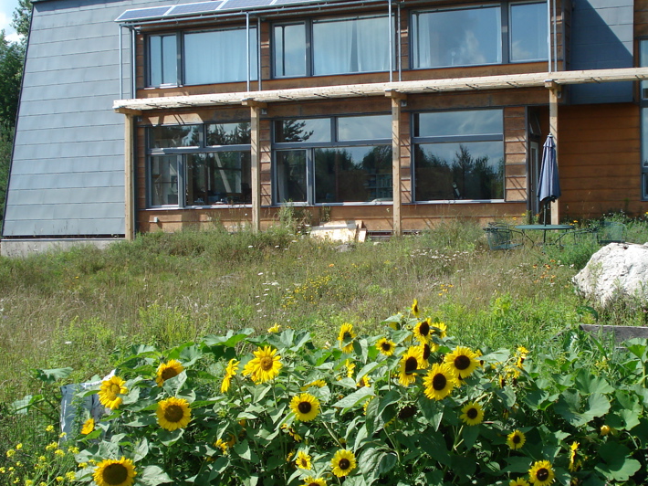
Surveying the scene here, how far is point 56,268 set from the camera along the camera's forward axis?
1196cm

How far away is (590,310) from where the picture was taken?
604 cm

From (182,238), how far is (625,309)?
9.24m

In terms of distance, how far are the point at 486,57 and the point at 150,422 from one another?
13.2m

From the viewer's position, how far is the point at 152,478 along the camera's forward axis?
3.00 meters

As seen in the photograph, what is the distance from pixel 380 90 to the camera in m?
14.4

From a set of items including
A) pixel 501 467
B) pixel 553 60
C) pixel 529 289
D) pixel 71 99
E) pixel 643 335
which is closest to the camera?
pixel 501 467

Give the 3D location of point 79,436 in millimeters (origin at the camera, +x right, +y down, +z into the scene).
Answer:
(-1066, 845, 3373)

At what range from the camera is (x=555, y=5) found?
1399 cm

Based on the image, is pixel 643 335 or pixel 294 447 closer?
pixel 294 447

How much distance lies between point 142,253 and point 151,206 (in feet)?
15.3

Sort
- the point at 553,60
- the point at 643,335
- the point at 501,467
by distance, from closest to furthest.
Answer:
the point at 501,467
the point at 643,335
the point at 553,60

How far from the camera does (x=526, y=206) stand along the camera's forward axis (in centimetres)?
1431

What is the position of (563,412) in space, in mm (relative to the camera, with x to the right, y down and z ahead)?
(953, 674, 2903)

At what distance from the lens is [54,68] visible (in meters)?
19.2

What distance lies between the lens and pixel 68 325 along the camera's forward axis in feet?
23.7

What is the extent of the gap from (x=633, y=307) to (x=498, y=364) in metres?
3.64

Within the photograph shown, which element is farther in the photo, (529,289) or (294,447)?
(529,289)

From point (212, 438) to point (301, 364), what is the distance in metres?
0.53

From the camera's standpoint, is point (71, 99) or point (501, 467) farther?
point (71, 99)

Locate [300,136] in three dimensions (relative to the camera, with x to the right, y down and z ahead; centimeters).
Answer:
(-51, -235, 1633)

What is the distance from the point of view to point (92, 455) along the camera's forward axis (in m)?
3.06

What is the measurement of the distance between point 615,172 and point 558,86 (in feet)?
7.93
